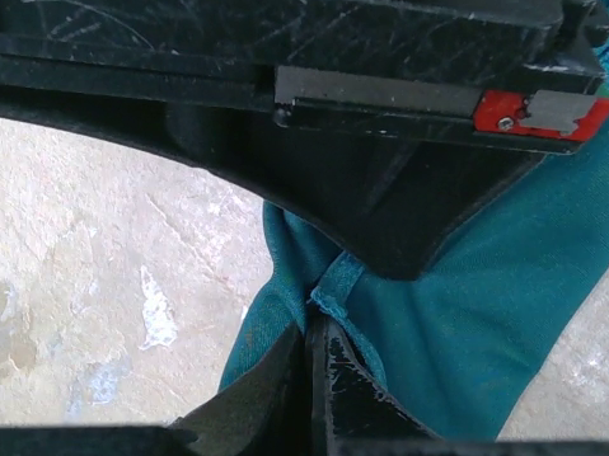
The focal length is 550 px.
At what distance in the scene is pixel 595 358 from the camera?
15.8cm

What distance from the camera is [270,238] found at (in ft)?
0.563

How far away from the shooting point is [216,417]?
0.277 ft

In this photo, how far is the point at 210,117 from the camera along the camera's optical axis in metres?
0.097

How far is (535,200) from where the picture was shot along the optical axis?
153 mm

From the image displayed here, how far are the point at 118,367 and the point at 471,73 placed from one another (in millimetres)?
181

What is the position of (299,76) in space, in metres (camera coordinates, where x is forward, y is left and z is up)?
(0.072, 0.000, 0.020)

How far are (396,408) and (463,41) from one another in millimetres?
57

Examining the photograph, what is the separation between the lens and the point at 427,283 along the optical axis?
16.4cm

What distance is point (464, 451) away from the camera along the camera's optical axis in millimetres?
33

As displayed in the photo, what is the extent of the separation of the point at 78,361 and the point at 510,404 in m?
0.157

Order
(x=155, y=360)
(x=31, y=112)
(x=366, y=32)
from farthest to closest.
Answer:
(x=155, y=360) > (x=31, y=112) > (x=366, y=32)

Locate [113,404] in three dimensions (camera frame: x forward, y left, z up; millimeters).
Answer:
(211, 72, -67)

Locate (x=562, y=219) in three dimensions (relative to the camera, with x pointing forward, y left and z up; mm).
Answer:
(152, -74, 3)

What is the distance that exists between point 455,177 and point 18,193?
0.167m

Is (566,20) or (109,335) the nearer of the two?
(566,20)

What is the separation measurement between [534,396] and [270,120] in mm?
123

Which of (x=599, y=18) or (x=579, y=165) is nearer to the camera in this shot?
(x=599, y=18)

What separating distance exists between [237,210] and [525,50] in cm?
13.1

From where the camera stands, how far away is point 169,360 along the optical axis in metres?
0.201

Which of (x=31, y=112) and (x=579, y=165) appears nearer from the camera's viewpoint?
(x=31, y=112)

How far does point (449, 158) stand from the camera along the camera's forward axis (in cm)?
11.3

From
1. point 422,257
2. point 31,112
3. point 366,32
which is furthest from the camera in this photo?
point 422,257
